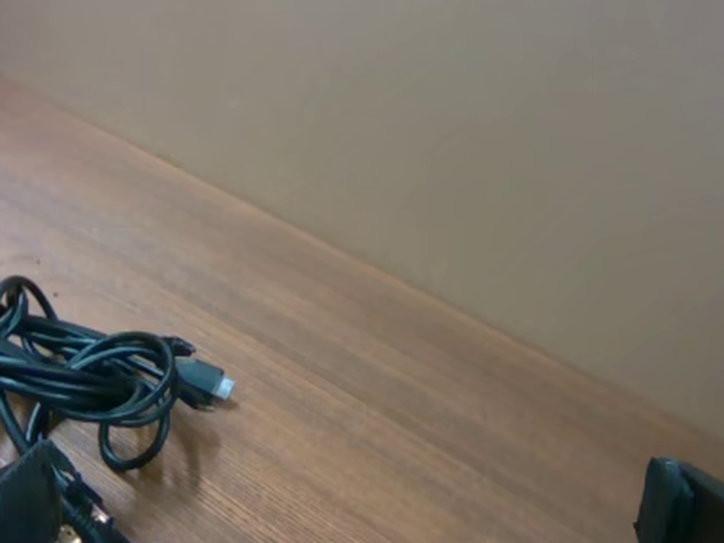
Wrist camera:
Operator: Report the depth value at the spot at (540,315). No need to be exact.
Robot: 62 centimetres
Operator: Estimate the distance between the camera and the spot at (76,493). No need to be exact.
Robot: 28 centimetres
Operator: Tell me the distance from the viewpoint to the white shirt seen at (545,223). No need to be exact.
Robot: white shirt not found
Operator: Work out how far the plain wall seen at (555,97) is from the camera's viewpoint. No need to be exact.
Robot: 56 centimetres
